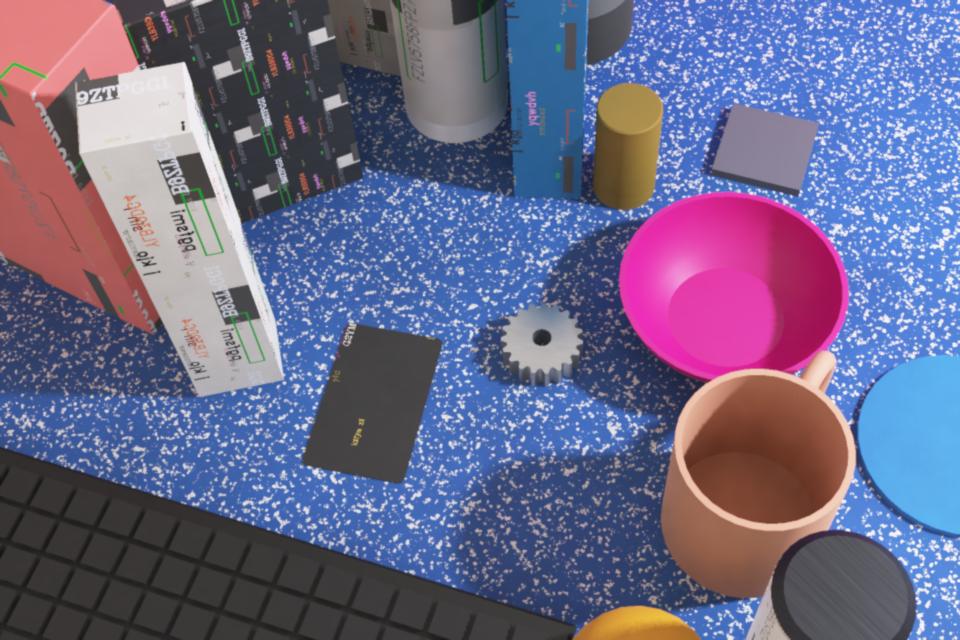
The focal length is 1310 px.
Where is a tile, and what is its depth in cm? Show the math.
Location: (765, 149)
Endpoints: (722, 138), (808, 160)
Apparent size = √((808 - 722)² + (160 - 138)²) = 89 px
Real size ≈ 5.0 cm
Distance from the camera = focal length · real size / apparent size = 1310 · 5.0 / 89 = 73.6 cm
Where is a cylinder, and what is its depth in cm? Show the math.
Location: (626, 145)
Endpoints: (595, 145), (658, 147)
Apparent size = √((658 - 595)² + (147 - 145)²) = 63 px
Real size ≈ 3.4 cm
Distance from the camera = focal length · real size / apparent size = 1310 · 3.4 / 63 = 70.7 cm
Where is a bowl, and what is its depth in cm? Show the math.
Location: (733, 286)
Endpoints: (621, 296), (845, 274)
Apparent size = √((845 - 621)² + (296 - 274)²) = 225 px
Real size ≈ 11.5 cm
Distance from the camera = focal length · real size / apparent size = 1310 · 11.5 / 225 = 67.0 cm
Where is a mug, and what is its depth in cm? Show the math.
Location: (754, 474)
Endpoints: (663, 502), (854, 460)
Apparent size = √((854 - 663)² + (502 - 460)²) = 196 px
Real size ≈ 9.1 cm
Distance from the camera = focal length · real size / apparent size = 1310 · 9.1 / 196 = 60.8 cm
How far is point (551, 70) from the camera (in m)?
0.655
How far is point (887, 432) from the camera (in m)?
0.658
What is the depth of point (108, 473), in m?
0.671
